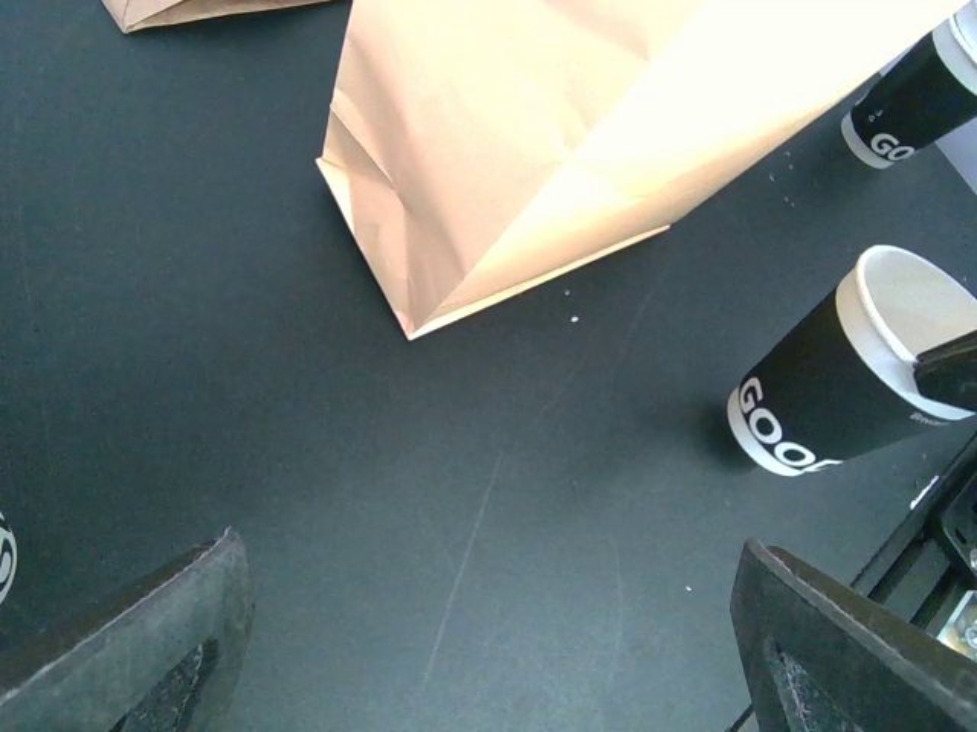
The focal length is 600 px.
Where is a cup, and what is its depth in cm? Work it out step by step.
Pixel: (832, 395)
Edges: (803, 320), (919, 432)
Apparent span = sqrt((919 - 803)^2 + (432 - 320)^2) = 161 px
True span: about 7.0 cm
Distance = focal length * true span / apparent span = 600 * 7.0 / 161 = 26.1 cm
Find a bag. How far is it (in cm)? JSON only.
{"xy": [513, 141], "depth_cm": 18.6}
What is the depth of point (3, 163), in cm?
27.5
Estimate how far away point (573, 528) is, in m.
0.309
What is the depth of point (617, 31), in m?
0.143
